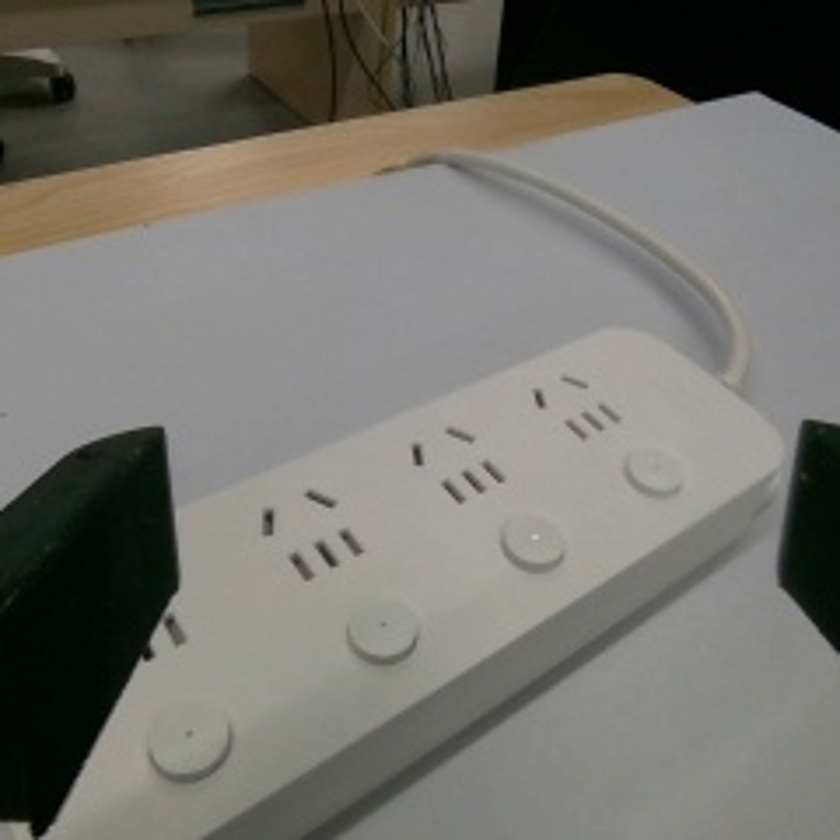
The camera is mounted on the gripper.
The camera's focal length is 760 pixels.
Query: closer one? the power strip / the round button seen at column 190, row 726
Format: JSON
Result: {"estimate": "round button"}
Query: Measured side to side, is the round button seen at column 190, row 726 larger than 3 centimeters? Format: JSON
Result: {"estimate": false}
